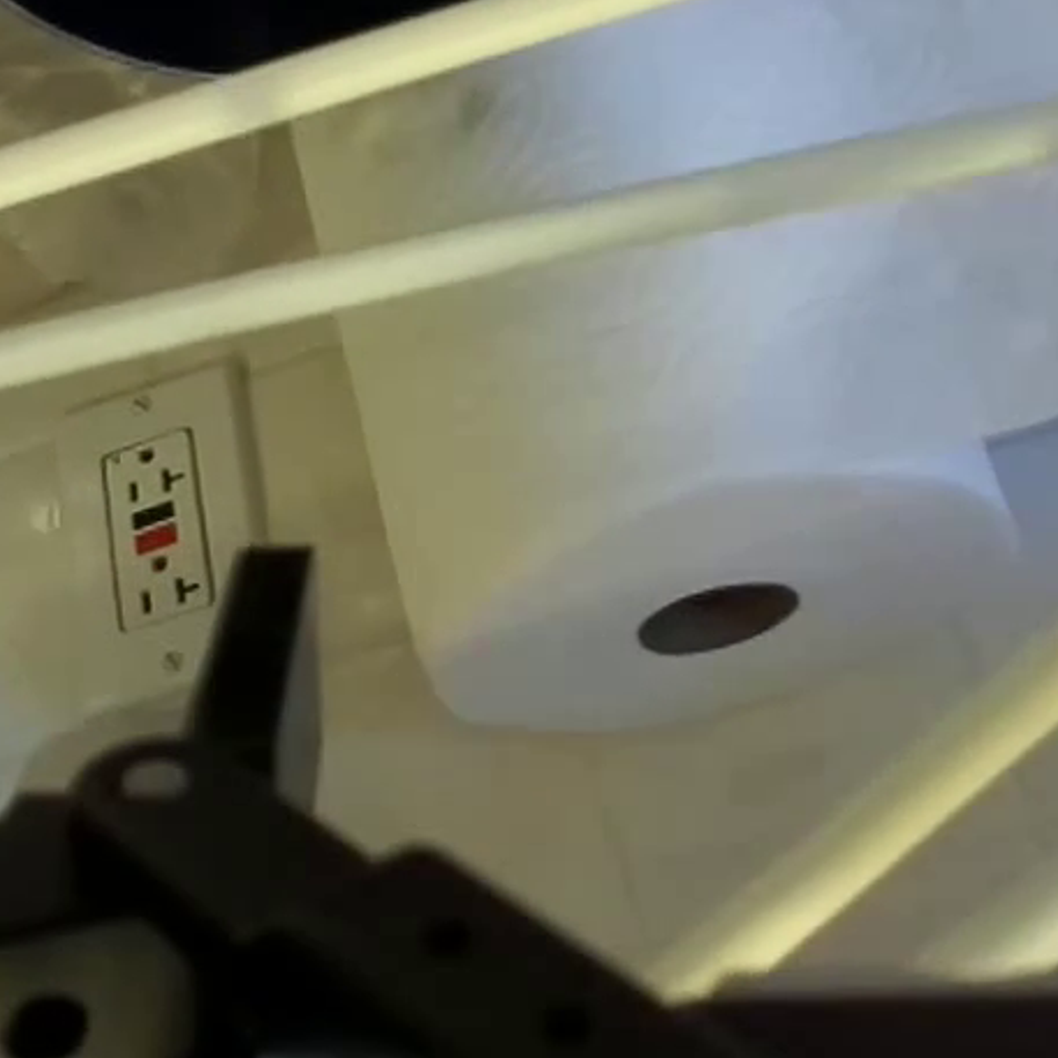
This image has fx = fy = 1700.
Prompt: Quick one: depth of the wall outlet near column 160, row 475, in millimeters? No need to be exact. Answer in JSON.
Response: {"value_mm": 586}

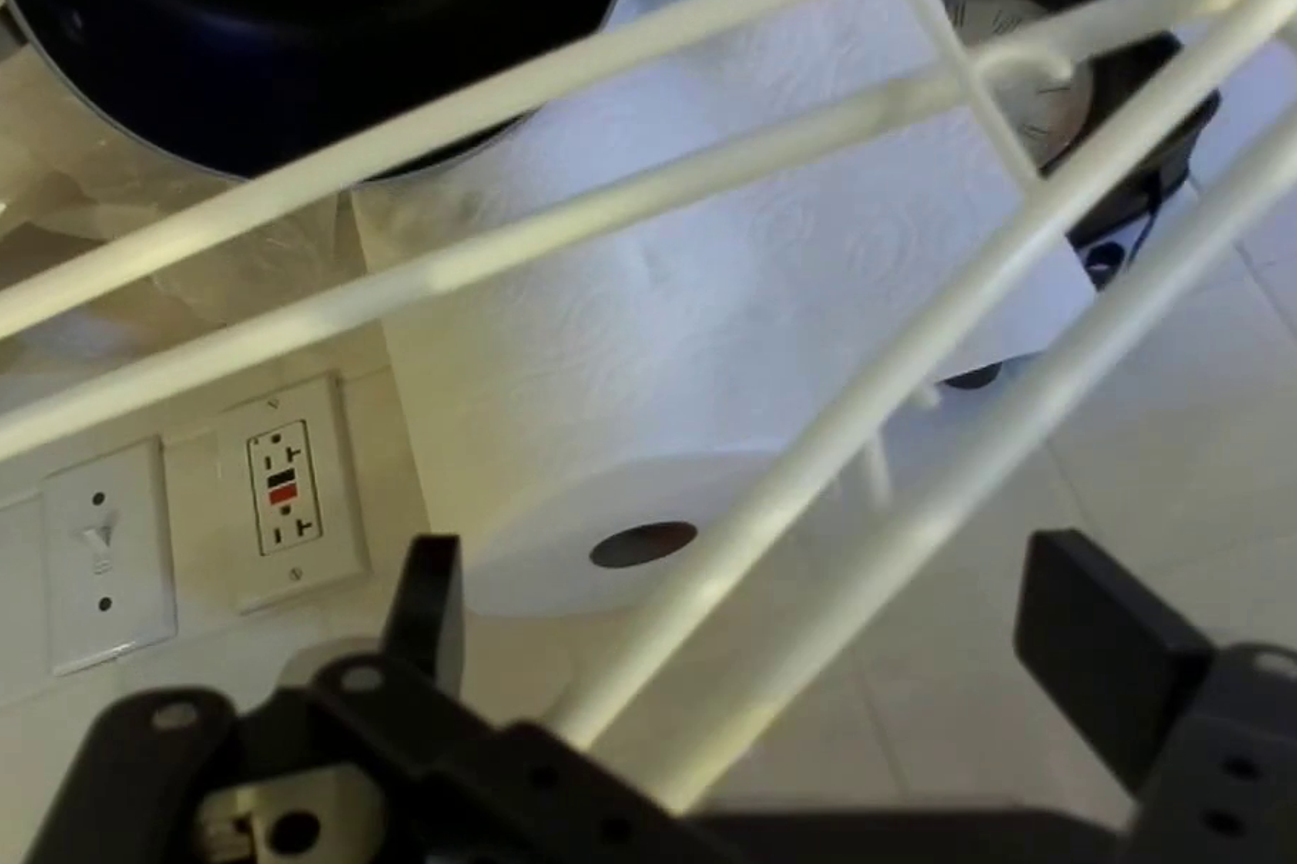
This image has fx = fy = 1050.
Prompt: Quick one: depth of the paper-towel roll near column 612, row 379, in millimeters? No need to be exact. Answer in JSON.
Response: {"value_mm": 351}

